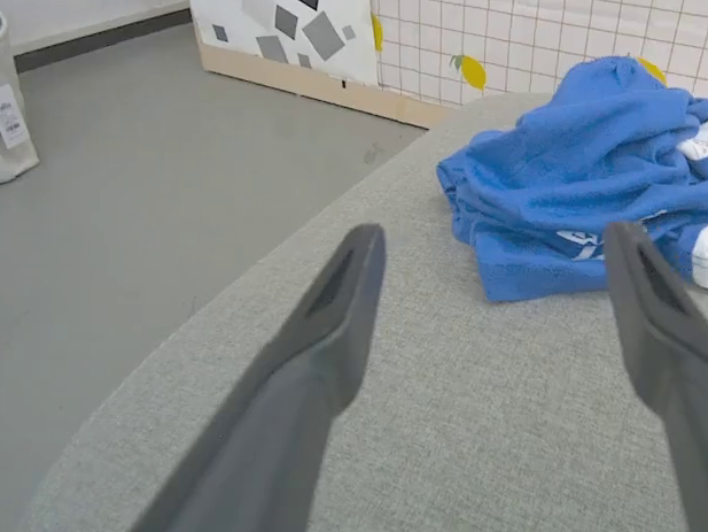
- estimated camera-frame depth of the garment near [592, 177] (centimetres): 28.1
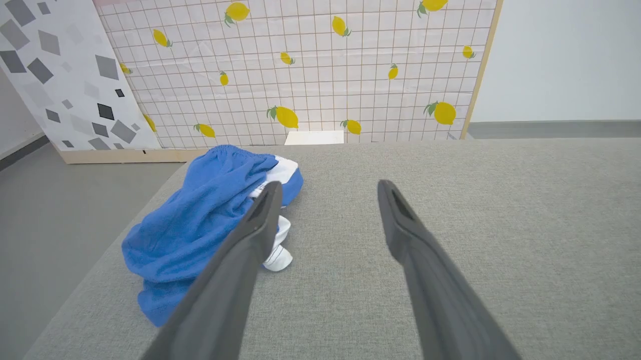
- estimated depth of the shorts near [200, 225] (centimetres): 22.9
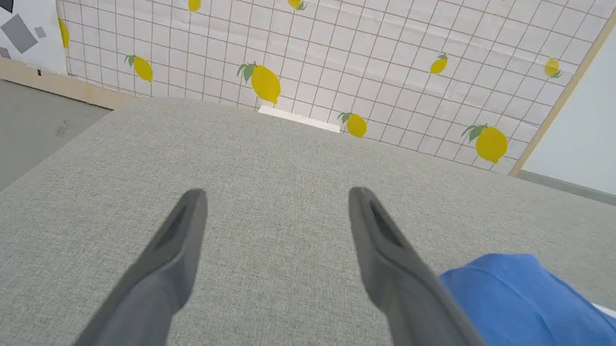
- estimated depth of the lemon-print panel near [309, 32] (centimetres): 85.5
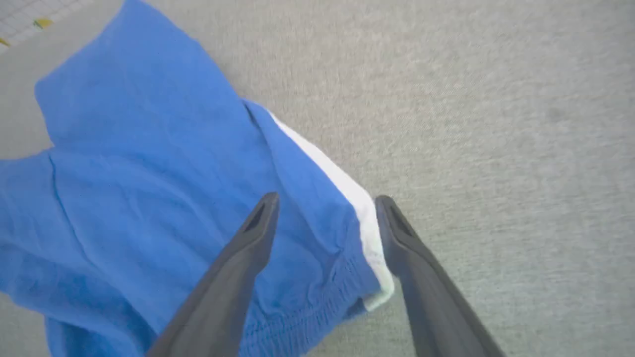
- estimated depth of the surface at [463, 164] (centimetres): 12.5
